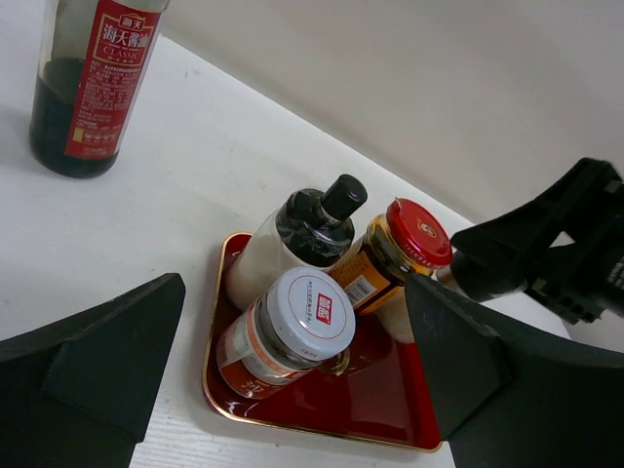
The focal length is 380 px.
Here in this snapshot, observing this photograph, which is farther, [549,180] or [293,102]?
[549,180]

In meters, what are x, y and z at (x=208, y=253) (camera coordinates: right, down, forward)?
(-0.087, 0.013, 0.342)

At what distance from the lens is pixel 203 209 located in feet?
1.218

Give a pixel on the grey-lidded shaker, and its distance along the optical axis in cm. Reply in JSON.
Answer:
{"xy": [292, 322], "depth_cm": 22.3}

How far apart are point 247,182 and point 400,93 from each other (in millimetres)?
328

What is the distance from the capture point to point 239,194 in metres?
0.415

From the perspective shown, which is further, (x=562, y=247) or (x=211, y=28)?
(x=211, y=28)

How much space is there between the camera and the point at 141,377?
115 millimetres

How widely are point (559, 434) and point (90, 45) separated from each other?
0.284 m

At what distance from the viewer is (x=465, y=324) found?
9.3cm

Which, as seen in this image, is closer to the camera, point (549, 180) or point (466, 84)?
point (466, 84)

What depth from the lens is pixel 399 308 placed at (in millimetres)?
363

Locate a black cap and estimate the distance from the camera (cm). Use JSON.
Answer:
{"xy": [344, 197], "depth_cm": 25.1}

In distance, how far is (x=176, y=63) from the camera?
494 mm

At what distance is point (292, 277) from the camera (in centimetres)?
24.5

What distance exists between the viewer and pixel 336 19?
530 mm

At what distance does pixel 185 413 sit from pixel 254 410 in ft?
0.169

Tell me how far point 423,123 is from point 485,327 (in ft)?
2.033

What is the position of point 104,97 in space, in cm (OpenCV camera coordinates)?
(-13.7, -9.7, 25.8)
